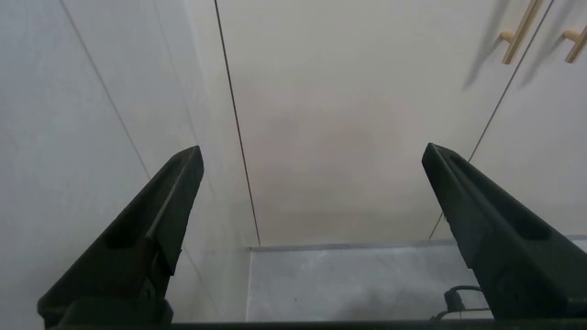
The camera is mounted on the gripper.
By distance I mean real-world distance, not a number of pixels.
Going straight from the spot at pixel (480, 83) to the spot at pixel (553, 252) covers 42.9 cm.
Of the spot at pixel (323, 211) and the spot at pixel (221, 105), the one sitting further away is the spot at pixel (323, 211).
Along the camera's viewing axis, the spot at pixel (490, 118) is 47.0 cm out.
